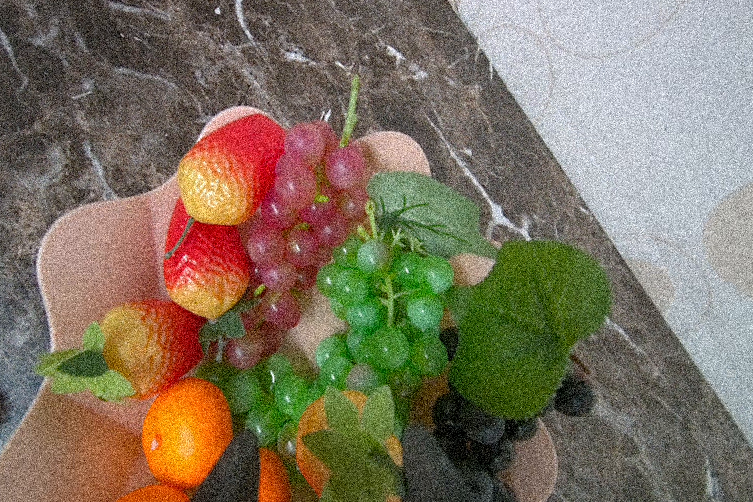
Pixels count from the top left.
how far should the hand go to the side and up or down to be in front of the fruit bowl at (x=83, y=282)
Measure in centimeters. 10.8 cm left, 0.2 cm up
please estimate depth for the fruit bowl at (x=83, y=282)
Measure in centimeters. 15.7 cm
